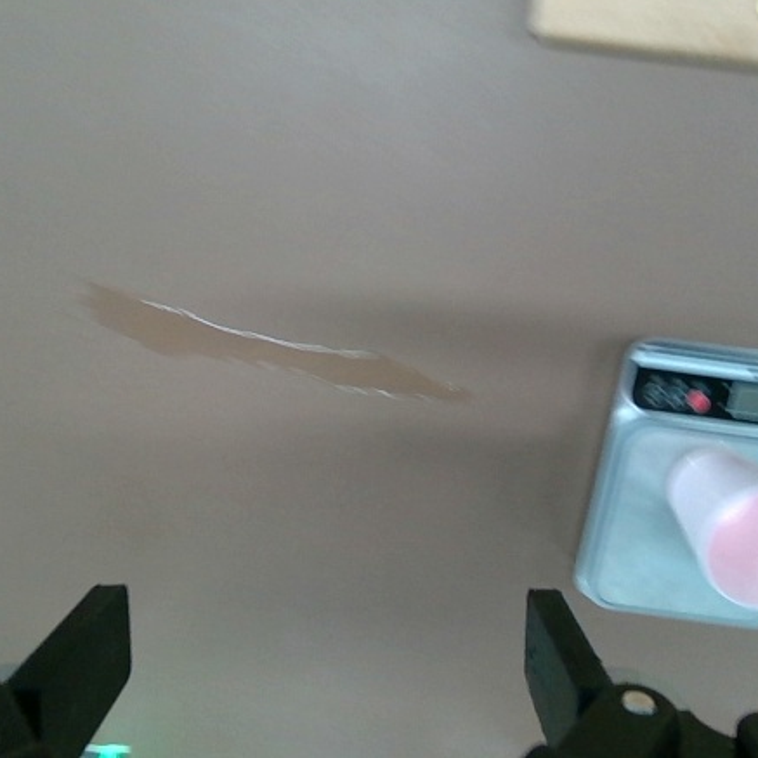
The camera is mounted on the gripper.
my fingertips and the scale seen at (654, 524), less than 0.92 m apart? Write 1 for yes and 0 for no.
1
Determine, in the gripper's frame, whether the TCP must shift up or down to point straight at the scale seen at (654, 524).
down
